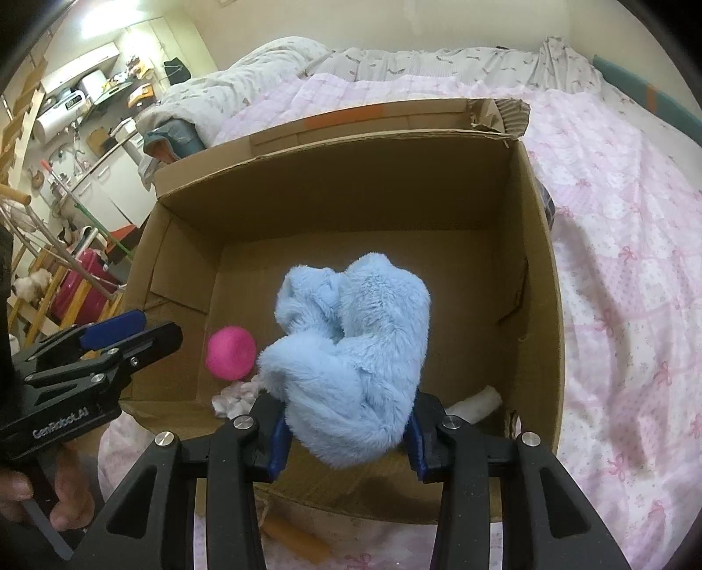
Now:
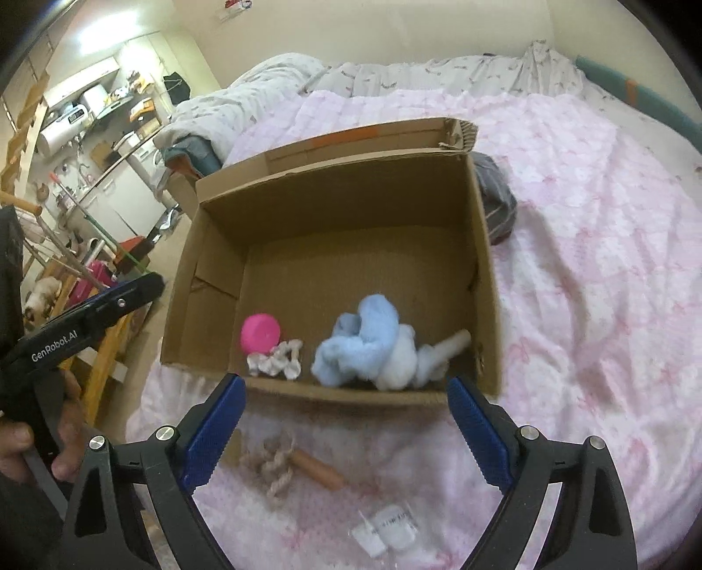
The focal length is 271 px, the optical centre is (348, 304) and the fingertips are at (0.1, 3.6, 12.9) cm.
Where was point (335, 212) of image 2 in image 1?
[329, 211]
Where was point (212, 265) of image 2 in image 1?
[173, 275]
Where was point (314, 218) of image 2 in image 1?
[301, 217]
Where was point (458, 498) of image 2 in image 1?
out of view
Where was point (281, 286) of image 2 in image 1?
[259, 303]
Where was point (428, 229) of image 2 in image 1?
[451, 237]
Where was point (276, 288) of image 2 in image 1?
[252, 304]
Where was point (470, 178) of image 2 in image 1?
[524, 168]
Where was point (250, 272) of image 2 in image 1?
[223, 281]
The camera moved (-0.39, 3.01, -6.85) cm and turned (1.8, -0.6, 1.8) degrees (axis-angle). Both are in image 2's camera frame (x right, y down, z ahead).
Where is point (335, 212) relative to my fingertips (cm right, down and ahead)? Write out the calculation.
Match in image 1: (329, 211)
Lens distortion: small
Corrected for the turn = (329, 211) rotated by (-1.8, 0.6, -1.8) degrees = (329, 221)
Shift in y = 221 - 212 = 9 px, too small to triangulate
Depth: about 27.4 cm
Right of the camera: about -1.4 cm
Down from the camera: about -9.7 cm
From the fingertips = (right, down, depth) - fingertips = (-1.4, -9.7, 27.4) - (0.1, 3.6, 12.9) = (-1.5, -13.3, 14.5) cm
Would the fingertips close on that exact spot? no
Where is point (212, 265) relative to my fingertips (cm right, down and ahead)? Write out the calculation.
Match in image 1: (173, 275)
Lens distortion: too large to triangulate
Depth: about 28.3 cm
Right of the camera: about -15.8 cm
Down from the camera: about -4.4 cm
From the fingertips = (right, down, depth) - fingertips = (-15.8, -4.4, 28.3) - (0.1, 3.6, 12.9) = (-15.9, -8.0, 15.4) cm
Would the fingertips close on that exact spot? no
